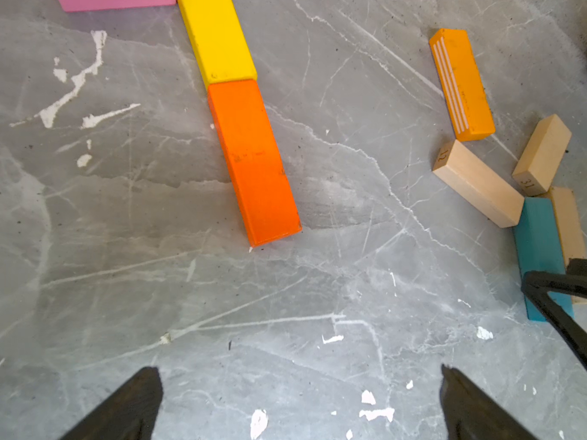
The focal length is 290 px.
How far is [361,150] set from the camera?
203 mm

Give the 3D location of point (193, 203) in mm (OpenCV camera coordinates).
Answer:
(-56, -9, 161)

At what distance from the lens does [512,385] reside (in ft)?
0.670

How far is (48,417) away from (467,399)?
0.540ft

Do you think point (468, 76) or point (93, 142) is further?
point (468, 76)

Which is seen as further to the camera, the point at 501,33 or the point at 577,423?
the point at 501,33

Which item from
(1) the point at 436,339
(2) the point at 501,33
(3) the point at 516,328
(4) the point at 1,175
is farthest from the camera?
(2) the point at 501,33

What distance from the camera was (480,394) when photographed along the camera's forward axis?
3.05 inches

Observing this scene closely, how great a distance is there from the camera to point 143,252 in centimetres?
14.8

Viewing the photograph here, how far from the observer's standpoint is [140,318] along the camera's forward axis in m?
0.143

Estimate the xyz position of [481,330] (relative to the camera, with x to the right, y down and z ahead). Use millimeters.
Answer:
(135, 74, 205)

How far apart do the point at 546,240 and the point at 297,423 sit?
8.62 inches

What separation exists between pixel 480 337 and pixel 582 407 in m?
0.111

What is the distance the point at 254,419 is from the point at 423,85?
0.253m

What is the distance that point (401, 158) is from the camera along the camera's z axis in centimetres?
21.4

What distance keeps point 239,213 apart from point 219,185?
0.062 feet

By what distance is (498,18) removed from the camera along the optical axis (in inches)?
11.30

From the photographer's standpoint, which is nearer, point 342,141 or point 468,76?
point 342,141

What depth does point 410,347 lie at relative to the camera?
0.184m

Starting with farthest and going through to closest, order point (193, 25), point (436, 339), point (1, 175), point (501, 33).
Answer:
1. point (501, 33)
2. point (436, 339)
3. point (193, 25)
4. point (1, 175)

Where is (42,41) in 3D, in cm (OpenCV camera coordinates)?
(-13.3, -8.8, 15.3)

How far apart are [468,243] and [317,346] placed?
140 millimetres

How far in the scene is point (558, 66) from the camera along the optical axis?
0.304 m
